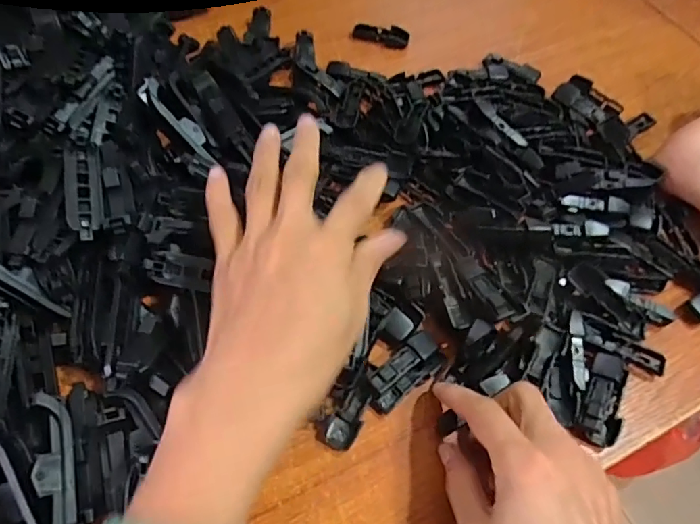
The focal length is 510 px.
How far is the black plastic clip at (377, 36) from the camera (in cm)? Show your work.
Opposite edges: (353, 27), (409, 42)
Real size ≈ 5.3 cm
Apparent size = √((409 − 353)² + (42 − 27)²) = 58 px
Depth = focal length × real size ÷ apparent size = 510 × 5.3 ÷ 58 = 46.6 cm
